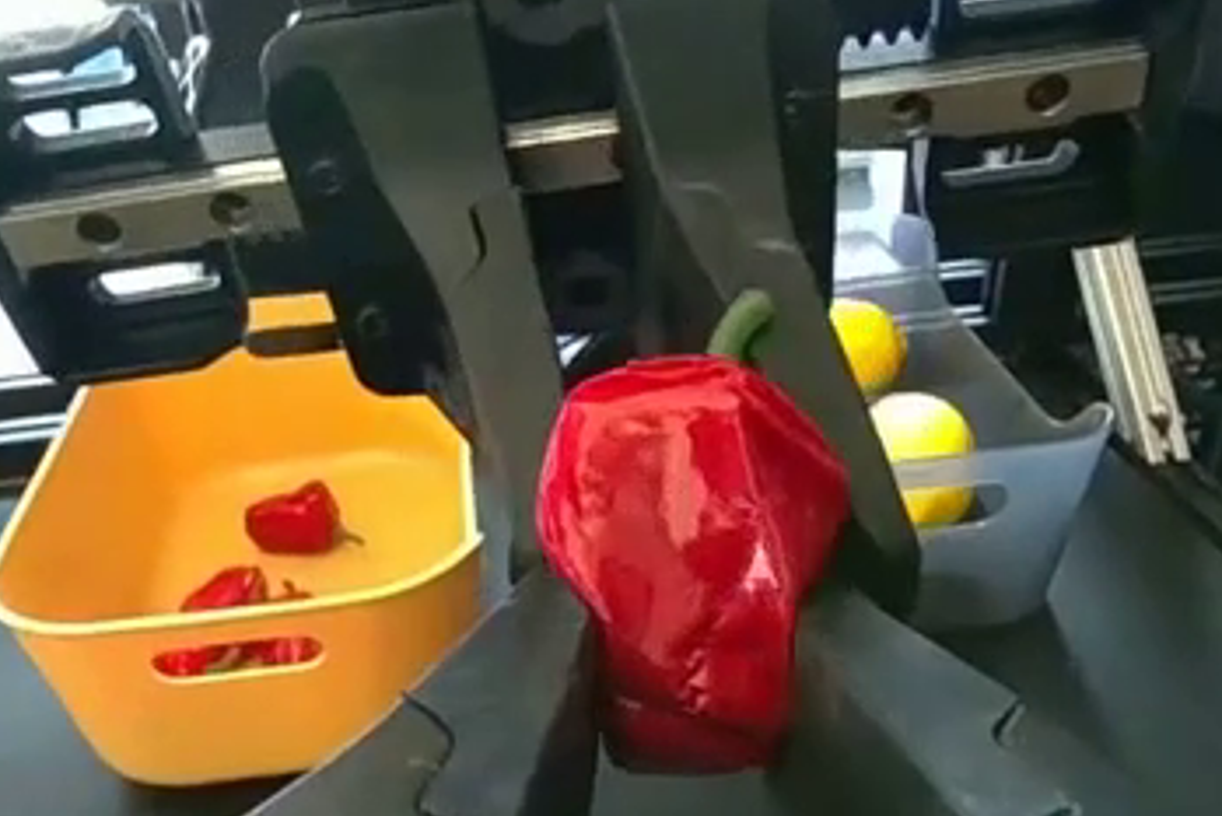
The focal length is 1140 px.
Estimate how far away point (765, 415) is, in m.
0.10
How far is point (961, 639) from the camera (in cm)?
38.9
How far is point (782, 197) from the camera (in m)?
0.15
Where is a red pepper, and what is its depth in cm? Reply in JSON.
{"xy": [295, 523], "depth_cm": 43.6}
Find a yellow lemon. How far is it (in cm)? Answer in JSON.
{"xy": [940, 425], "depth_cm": 41.4}
